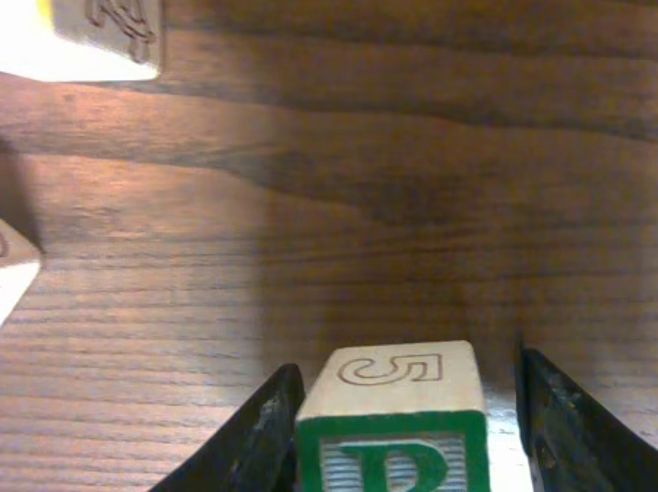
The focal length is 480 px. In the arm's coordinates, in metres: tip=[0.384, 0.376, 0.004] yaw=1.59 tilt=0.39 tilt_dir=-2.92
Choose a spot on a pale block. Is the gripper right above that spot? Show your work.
Pale block: at (54, 19)
Where the gripper would land: (398, 401)
Offset right in the image ≈ -0.051 m
Offset up in the image ≈ 0.067 m
Image right, in the arm's axes = (cos(yaw), sin(yaw)) = (cos(1.59), sin(1.59)) = (-0.019, 1.000)
Image up, in the arm's axes = (-sin(yaw), cos(yaw)) = (-1.000, -0.019)
Move = offset right × image right + offset up × image up = -0.051 × (-0.019, 1.000) + 0.067 × (-1.000, -0.019) = (-0.066, -0.052) m
Goal = tip + move = (0.384, 0.376) + (-0.066, -0.052) = (0.318, 0.324) m
Distance to move = √((-0.066)² + (-0.052)²) = 0.084 m
Lined up (within 0.02 m)? 0.084 ≥ 0.02, so no
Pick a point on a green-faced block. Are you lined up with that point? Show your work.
Green-faced block: at (392, 383)
Where the gripper would land: (398, 401)
Offset right in the image ≈ 0.000 m
Offset up in the image ≈ 0.008 m
Image right, in the arm's axes = (cos(yaw), sin(yaw)) = (cos(1.59), sin(1.59)) = (-0.019, 1.000)
Image up, in the arm's axes = (-sin(yaw), cos(yaw)) = (-1.000, -0.019)
Move = offset right × image right + offset up × image up = 0.000 × (-0.019, 1.000) + 0.008 × (-1.000, -0.019) = (-0.008, 0.000) m
Goal = tip + move = (0.384, 0.376) + (-0.008, 0.000) = (0.376, 0.376) m
Distance to move = √((-0.008)² + 0.000²) = 0.008 m
Lined up (within 0.02 m)? 0.008 < 0.02, so yes
